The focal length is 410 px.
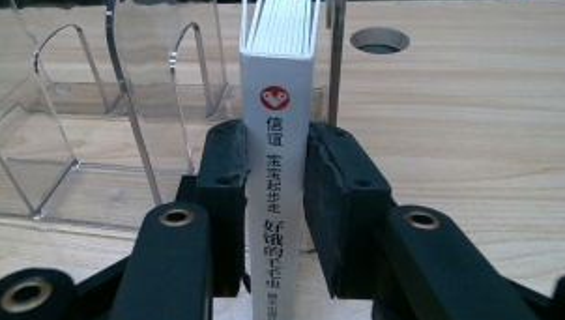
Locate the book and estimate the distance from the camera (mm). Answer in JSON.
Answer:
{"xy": [275, 189], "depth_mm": 103}

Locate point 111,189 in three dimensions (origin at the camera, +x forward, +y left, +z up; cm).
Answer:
(23.7, 10.3, -1.8)

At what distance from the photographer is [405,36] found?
36.2 cm

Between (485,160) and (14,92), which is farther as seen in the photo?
(485,160)

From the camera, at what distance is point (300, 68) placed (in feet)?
0.274

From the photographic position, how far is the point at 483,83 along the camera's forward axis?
1.002ft

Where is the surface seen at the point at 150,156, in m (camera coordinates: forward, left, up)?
(0.175, 0.058, 0.002)

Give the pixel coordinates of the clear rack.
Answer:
[34, 105]

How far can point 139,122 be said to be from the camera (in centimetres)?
16.1

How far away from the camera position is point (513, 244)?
0.207 meters

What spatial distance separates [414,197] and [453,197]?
2.0 centimetres

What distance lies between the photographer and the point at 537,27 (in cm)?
36.3

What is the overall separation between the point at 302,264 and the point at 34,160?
153mm

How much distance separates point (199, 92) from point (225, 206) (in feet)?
0.809

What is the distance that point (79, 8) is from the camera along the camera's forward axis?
24.2 cm

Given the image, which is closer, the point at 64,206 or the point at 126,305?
the point at 126,305

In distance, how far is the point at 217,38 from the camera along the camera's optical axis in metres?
0.275

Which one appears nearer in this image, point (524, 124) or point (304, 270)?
point (304, 270)

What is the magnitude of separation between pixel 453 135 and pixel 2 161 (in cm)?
25.7
